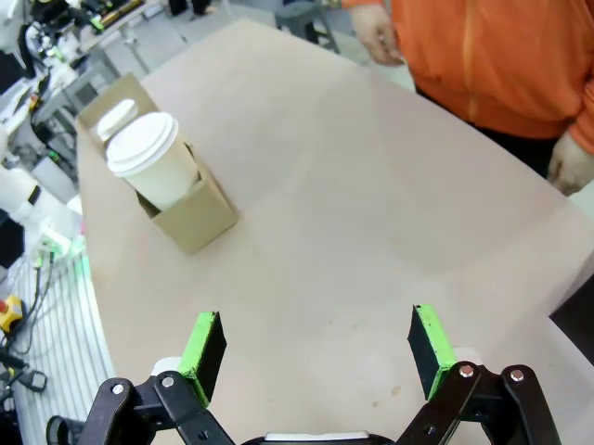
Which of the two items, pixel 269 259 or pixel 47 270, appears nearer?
pixel 269 259

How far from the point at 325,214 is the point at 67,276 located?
0.71m

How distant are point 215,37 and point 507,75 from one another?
0.81 meters

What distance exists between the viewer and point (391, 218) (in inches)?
15.35

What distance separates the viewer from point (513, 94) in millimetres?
349

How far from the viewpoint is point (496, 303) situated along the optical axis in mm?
302

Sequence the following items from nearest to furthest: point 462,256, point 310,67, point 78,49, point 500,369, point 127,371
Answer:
point 500,369
point 462,256
point 127,371
point 310,67
point 78,49

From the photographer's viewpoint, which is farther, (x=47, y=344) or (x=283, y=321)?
(x=47, y=344)

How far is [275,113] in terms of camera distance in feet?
1.83

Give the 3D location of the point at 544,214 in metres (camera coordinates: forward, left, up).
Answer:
(0.329, -0.297, 0.019)

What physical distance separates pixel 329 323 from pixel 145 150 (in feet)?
0.86

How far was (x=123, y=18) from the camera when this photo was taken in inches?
60.63

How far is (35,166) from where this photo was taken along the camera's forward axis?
6.019ft

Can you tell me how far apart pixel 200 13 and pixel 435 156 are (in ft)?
14.55

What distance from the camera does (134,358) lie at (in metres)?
0.39

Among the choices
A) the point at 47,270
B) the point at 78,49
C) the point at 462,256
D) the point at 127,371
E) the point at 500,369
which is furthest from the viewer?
the point at 78,49

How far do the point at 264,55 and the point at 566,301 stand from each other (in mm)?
727

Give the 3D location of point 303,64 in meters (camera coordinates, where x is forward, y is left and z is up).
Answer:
(0.625, -0.012, 0.334)

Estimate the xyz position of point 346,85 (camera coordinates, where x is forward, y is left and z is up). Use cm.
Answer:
(54.6, -8.6, 25.1)

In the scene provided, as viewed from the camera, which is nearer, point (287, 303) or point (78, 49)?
point (287, 303)

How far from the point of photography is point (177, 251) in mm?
460

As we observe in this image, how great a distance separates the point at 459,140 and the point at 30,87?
3.04m

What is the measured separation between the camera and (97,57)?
5.755 ft
